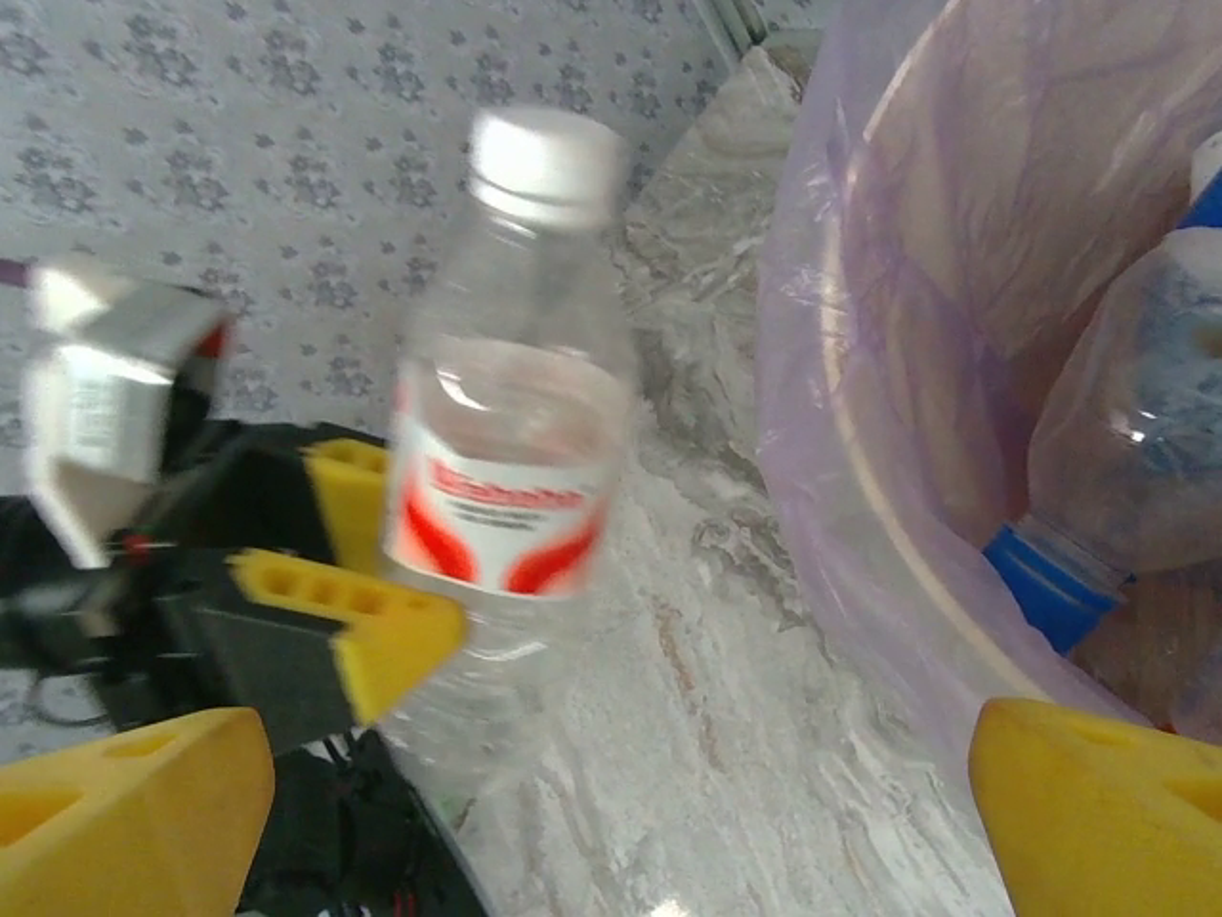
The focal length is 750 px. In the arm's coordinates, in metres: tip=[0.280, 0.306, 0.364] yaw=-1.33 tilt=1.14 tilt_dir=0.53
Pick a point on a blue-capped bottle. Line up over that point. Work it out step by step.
Blue-capped bottle: at (1127, 459)
Where the gripper would land: (1032, 907)
Gap right in the picture ≈ 0.076 m
Gap up in the picture ≈ 0.069 m
Picture right, in the arm's axes = (cos(yaw), sin(yaw)) = (cos(-1.33), sin(-1.33)) = (0.238, -0.971)
Picture up, in the arm's axes = (-sin(yaw), cos(yaw)) = (0.971, 0.238)
Move = gap right × picture right + gap up × picture up = 0.076 × (0.238, -0.971) + 0.069 × (0.971, 0.238) = (0.085, -0.057) m
New position = tip + move = (0.280, 0.306) + (0.085, -0.057) = (0.365, 0.249) m
Length of the move = √(0.085² + (-0.057)²) = 0.102 m
Lined up before moving (within 0.02 m)? 0.102 ≥ 0.02, so no
